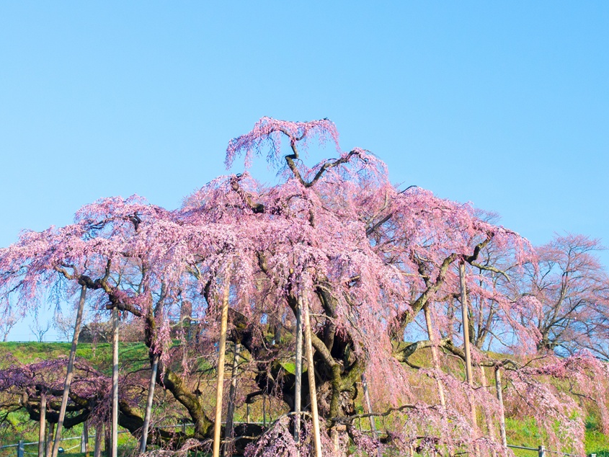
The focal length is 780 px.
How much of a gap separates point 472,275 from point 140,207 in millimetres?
9016

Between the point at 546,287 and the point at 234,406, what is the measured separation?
1180 inches

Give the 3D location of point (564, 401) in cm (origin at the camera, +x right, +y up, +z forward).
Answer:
(652, -435, 1989)

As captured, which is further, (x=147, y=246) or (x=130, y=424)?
(x=130, y=424)

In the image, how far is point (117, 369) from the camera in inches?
625

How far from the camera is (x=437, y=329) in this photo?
66.2ft

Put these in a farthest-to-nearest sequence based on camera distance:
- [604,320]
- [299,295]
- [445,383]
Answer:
[604,320] → [445,383] → [299,295]

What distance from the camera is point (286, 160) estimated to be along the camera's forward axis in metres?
18.2

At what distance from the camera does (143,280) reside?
1560cm

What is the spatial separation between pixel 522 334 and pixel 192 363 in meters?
8.63

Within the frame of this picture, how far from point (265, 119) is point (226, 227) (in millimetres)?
3642

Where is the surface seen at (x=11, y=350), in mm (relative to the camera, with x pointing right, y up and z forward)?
(-16080, -6718, 42278)

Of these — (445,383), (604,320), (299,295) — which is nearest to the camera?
(299,295)

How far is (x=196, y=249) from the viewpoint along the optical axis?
15384mm

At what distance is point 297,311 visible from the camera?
14.6 metres

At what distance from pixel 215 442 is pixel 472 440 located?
481 centimetres

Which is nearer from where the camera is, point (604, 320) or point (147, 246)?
point (147, 246)

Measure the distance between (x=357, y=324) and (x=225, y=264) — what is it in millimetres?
2858

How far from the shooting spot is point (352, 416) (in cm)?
1579

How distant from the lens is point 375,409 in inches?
842

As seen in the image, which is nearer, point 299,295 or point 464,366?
point 299,295

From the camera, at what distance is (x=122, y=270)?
17143 mm

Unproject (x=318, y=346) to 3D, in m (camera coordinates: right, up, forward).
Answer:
(0.30, -2.45, 16.26)
